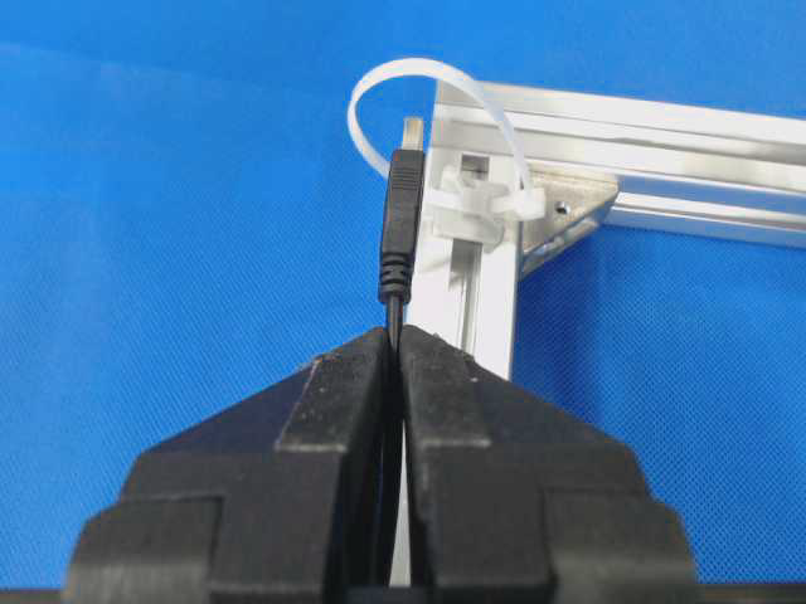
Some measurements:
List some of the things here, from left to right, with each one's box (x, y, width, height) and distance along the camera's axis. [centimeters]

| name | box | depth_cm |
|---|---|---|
| white cable tie | [348, 58, 196, 158] | 18.4 |
| silver aluminum frame | [407, 83, 399, 296] | 24.5 |

